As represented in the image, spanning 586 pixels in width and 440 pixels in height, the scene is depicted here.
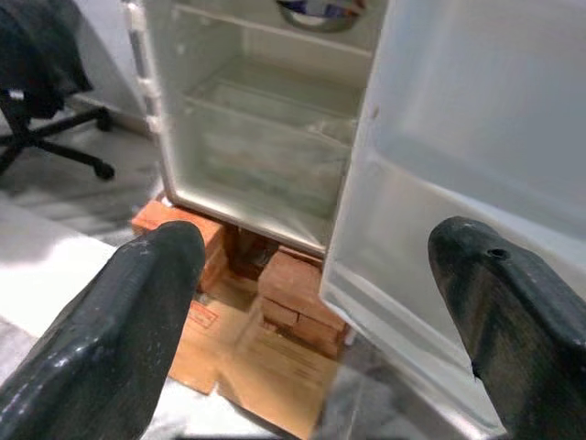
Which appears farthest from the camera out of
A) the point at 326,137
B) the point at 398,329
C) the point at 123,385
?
the point at 326,137

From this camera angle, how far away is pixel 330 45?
58.4 centimetres

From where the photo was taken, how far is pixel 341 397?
0.82m

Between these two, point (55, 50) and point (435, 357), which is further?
point (55, 50)

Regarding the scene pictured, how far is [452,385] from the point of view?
56.3cm

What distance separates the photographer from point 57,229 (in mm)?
1063

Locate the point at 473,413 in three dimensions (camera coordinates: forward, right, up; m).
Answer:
(0.554, 0.265, -0.286)

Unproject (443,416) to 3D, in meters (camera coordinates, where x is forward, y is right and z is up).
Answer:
(0.808, 0.321, -0.423)

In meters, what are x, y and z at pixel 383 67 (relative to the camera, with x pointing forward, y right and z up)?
(0.357, 0.084, 0.148)

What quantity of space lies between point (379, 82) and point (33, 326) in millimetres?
930

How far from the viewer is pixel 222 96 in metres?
0.85

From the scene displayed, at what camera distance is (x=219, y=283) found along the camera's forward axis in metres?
0.97

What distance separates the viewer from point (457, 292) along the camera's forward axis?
0.290ft

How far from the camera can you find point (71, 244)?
1.03 meters

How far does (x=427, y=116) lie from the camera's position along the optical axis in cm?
36.6

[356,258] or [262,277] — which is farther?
[262,277]

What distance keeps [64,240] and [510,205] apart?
109.3 cm

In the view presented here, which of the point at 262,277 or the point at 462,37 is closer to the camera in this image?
the point at 462,37

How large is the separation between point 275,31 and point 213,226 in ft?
1.48

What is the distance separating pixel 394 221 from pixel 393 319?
0.612 feet

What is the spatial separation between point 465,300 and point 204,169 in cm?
87.1

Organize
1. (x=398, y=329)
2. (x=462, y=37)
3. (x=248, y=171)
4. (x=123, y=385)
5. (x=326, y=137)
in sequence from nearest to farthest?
(x=123, y=385) → (x=462, y=37) → (x=398, y=329) → (x=326, y=137) → (x=248, y=171)

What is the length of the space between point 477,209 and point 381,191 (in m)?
0.11
